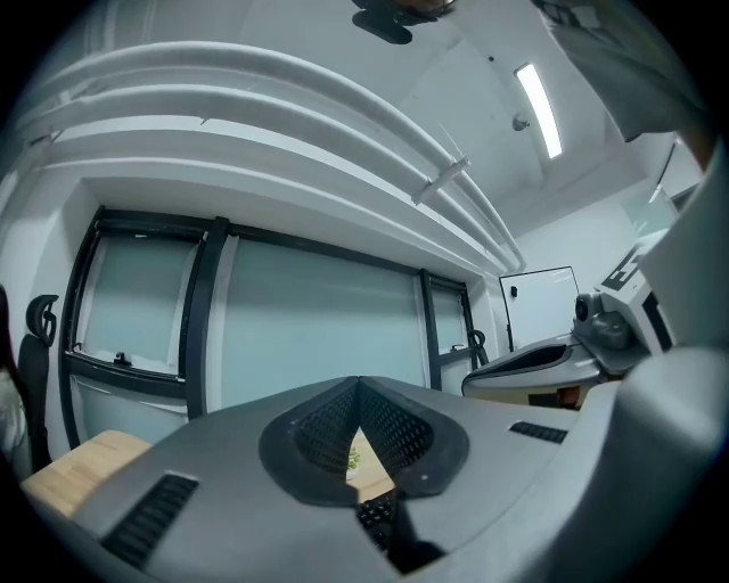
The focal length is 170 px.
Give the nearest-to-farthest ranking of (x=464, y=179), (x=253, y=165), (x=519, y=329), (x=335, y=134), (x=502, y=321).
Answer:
(x=335, y=134) < (x=253, y=165) < (x=464, y=179) < (x=519, y=329) < (x=502, y=321)

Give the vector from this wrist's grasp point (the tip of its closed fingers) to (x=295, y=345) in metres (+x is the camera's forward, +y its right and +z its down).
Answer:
(0.814, -0.387, 0.257)

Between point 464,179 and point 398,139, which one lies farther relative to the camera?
point 464,179

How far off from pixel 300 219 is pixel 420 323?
1.275 m

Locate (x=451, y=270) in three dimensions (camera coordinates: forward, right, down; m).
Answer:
(1.676, 0.950, -0.227)

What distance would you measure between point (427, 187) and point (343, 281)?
2.726ft

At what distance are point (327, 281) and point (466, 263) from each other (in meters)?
1.489

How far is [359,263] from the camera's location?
1326mm

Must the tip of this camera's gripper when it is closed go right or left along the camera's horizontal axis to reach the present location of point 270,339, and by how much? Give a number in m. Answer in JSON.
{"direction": "left", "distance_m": 0.510}

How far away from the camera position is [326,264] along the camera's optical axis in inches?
46.14

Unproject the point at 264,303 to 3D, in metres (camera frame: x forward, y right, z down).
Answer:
(0.898, -0.550, 0.066)

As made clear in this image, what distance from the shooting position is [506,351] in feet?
5.797

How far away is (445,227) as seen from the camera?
4.346ft

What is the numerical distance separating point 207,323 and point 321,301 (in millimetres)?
662

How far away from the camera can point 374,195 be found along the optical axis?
996mm

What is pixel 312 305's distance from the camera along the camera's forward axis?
104.6 centimetres

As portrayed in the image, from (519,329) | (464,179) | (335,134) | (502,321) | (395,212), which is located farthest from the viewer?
(502,321)

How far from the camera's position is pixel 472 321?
191.8cm

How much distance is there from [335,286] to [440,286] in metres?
1.216

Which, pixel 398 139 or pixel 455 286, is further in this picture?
pixel 455 286

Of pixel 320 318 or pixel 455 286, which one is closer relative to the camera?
pixel 320 318

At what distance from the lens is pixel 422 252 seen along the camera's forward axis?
1289mm

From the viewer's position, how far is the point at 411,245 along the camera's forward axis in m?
1.195

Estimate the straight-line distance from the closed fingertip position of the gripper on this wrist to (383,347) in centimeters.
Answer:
118.2

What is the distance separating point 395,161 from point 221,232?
1016mm

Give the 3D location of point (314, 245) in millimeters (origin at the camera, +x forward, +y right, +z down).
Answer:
(1099, -311, -311)

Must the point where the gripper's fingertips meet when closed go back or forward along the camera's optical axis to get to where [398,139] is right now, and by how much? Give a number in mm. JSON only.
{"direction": "forward", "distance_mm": 527}
